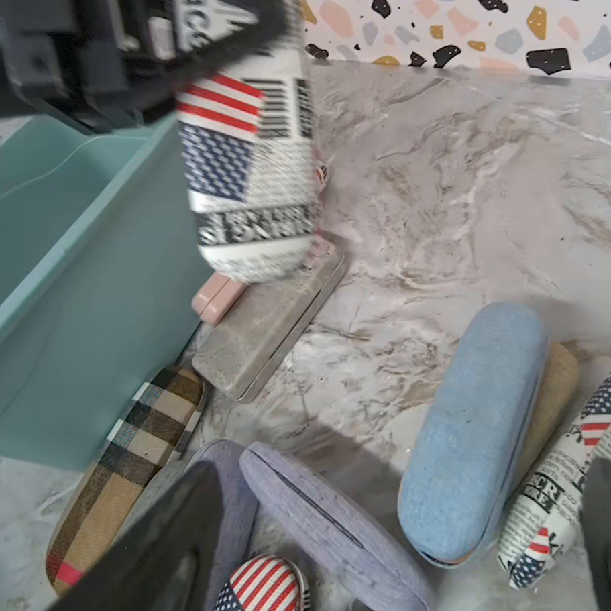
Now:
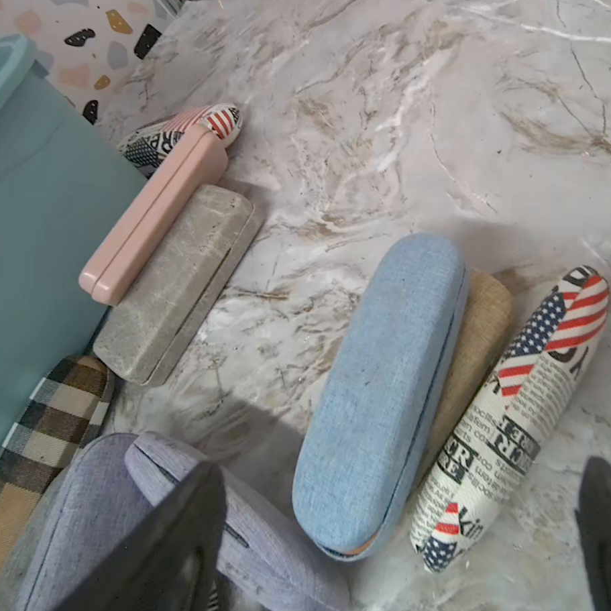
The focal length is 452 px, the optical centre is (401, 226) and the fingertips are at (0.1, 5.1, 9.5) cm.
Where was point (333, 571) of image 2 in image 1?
[430, 578]
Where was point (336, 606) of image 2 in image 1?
[430, 610]
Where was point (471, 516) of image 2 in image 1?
[558, 540]
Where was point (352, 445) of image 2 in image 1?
[457, 470]
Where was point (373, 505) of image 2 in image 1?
[477, 522]
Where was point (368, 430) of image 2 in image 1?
[472, 460]
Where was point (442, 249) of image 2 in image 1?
[530, 318]
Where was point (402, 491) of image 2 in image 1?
[496, 515]
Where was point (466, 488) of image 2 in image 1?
[554, 517]
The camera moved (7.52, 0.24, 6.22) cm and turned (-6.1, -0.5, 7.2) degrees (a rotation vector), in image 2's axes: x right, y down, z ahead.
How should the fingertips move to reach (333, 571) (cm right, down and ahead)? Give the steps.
Match in image 1: (430, 578)
Lens distortion: small
With the camera's turn undone = (430, 578) rotated by (6.1, 0.5, -7.2) degrees = (470, 501)
Parallax in x = 470 - 333 = 137 px
Pixels from centre = 470 - 401 = 69 px
Depth = (focal length × move right - pixels from centre × move ahead) / parallax = (452 × 7.52 - 69 × 6.22) / 137 = (3399.04 - 429.18) / 137 = 2969.86 / 137 = 21.7 cm
Right of the camera ≈ -3.3 cm
Down from the camera ≈ 15.5 cm
From the fingertips = (right, down, depth) - fingertips = (-3.3, 15.5, 21.7) - (0.1, 5.1, 9.5) = (-3.4, 10.4, 12.2) cm
Between the fingers? no
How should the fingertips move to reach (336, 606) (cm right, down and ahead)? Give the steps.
Match in image 1: (430, 610)
Lens distortion: small
With the camera's turn undone = (430, 610) rotated by (6.1, 0.5, -7.2) degrees = (473, 528)
Parallax in x = 473 - 336 = 137 px
Pixels from centre = 473 - 401 = 72 px
Depth = (focal length × move right - pixels from centre × move ahead) / parallax = (452 × 7.52 - 72 × 6.22) / 137 = (3399.04 - 447.84) / 137 = 2951.2 / 137 = 21.5 cm
Right of the camera ≈ -3.1 cm
Down from the camera ≈ 16.9 cm
From the fingertips = (right, down, depth) - fingertips = (-3.1, 16.9, 21.5) - (0.1, 5.1, 9.5) = (-3.2, 11.8, 12.0) cm
Between the fingers? no
